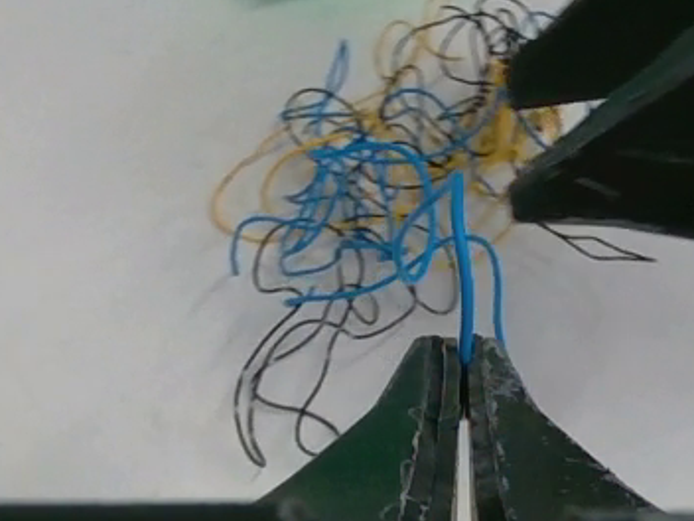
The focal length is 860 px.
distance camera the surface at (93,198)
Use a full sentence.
The depth at the surface at (93,198) is 37.2 cm.
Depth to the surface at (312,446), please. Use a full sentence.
Seen from the camera, the surface at (312,446) lies at a depth of 33.6 cm.
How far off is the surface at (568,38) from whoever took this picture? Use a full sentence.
The surface at (568,38) lies at roughly 28.0 cm from the camera.
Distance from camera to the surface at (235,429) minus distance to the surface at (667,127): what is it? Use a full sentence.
The difference in camera distance, the surface at (235,429) minus the surface at (667,127), is 12.3 cm.
